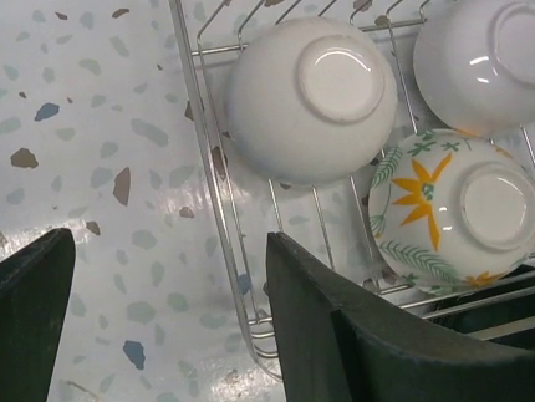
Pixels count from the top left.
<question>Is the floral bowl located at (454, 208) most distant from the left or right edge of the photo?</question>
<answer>left</answer>
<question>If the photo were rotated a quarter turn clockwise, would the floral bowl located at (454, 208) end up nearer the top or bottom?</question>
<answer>bottom</answer>
